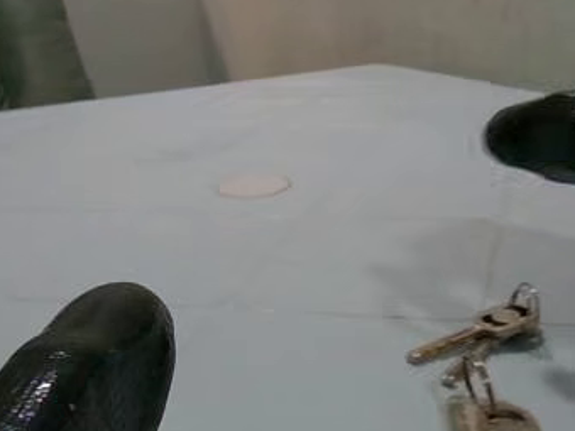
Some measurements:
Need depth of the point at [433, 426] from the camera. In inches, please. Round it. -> 8 in
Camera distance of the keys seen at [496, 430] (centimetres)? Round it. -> 20 cm
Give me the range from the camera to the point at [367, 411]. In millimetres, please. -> 218 mm
